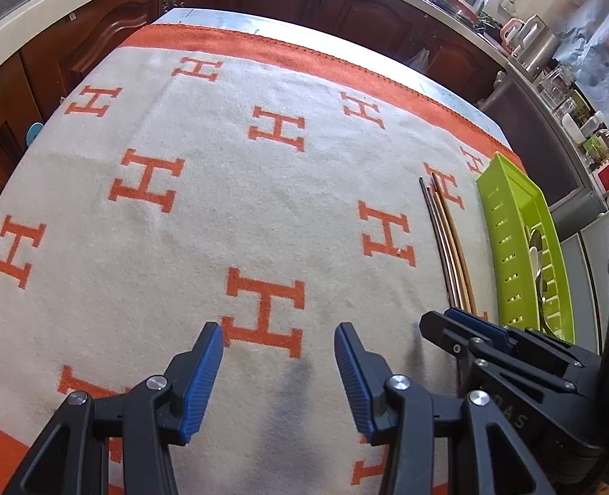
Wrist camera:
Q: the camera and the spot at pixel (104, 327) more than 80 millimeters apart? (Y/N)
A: Y
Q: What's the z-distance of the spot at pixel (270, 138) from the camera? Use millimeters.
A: 208 millimeters from the camera.
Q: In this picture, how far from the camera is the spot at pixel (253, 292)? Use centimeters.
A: 15.5 centimeters or so.
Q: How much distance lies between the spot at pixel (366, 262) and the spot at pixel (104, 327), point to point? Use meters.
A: Just about 0.167 meters.
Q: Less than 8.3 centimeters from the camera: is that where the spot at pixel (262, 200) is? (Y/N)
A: N
